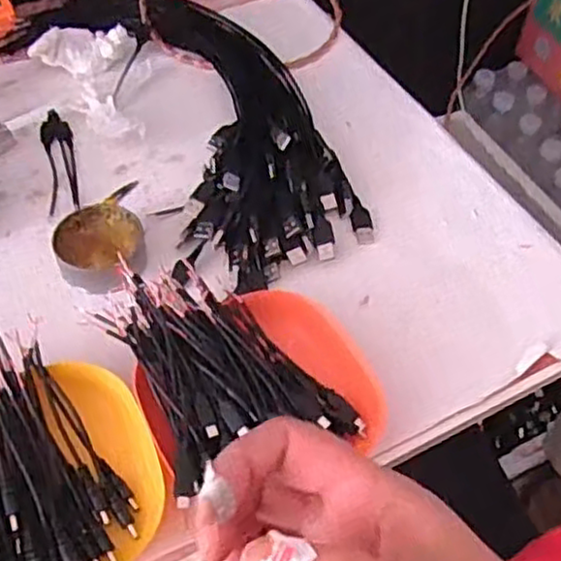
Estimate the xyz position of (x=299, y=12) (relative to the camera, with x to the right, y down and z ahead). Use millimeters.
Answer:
(20, -271, 734)

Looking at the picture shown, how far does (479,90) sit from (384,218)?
0.67m

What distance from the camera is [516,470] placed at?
2.549 ft

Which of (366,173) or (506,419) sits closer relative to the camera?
(366,173)

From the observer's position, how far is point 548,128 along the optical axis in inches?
41.99

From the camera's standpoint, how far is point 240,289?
51.4cm

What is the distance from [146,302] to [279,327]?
8.9 cm

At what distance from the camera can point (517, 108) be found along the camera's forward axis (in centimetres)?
109.8

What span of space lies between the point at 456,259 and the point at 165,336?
0.23 metres

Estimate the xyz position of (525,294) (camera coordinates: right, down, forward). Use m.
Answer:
(0.177, 0.010, 0.519)

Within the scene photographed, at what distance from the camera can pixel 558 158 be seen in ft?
3.39

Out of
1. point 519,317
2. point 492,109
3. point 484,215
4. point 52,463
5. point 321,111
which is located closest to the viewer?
point 52,463

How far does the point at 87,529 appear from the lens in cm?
39.5

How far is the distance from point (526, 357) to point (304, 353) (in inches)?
5.95

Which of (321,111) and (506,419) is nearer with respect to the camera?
(321,111)

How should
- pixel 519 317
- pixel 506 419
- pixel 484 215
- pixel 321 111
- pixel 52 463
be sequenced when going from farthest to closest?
pixel 506 419 > pixel 321 111 > pixel 484 215 > pixel 519 317 > pixel 52 463

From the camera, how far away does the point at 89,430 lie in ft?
1.42

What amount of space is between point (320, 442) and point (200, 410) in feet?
0.59

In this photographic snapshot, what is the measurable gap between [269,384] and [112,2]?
0.48m

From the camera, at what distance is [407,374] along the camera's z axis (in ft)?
1.58

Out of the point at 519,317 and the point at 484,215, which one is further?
the point at 484,215

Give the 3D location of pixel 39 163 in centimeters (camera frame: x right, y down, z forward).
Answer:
(-19.9, -9.7, 59.6)

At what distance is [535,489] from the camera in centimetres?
77.0
